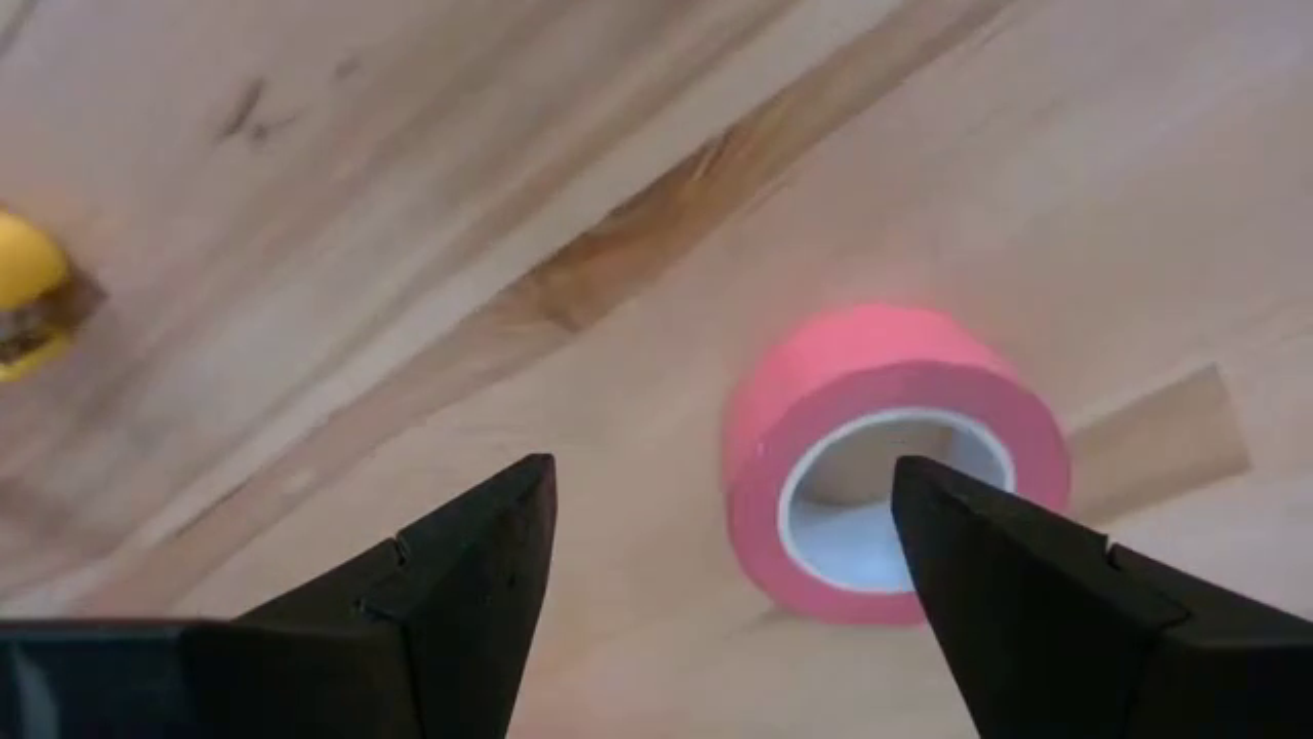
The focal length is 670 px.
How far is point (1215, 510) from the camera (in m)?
0.16
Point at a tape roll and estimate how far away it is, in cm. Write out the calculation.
Position in the image: (877, 389)
Edge pixels: (742, 568), (1002, 361)
Apparent size = sqrt((1002 - 742)**2 + (568 - 361)**2) = 332 px
Physical size ~ 6.0 cm
Depth = focal length * physical size / apparent size = 670 * 6.0 / 332 = 12.1 cm
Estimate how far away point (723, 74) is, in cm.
11.1
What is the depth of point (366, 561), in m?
0.07
